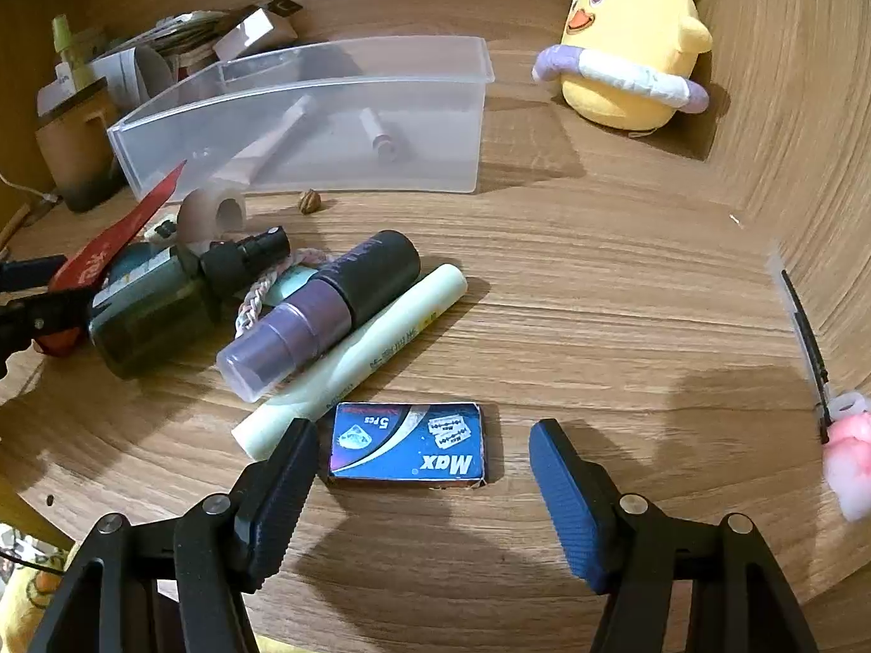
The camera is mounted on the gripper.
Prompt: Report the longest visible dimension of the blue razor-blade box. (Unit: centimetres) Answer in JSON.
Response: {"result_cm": 5}

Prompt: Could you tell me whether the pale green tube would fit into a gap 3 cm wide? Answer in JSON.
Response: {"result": true}

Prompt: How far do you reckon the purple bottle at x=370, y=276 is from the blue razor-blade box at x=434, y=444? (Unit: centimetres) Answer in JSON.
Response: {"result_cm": 6}

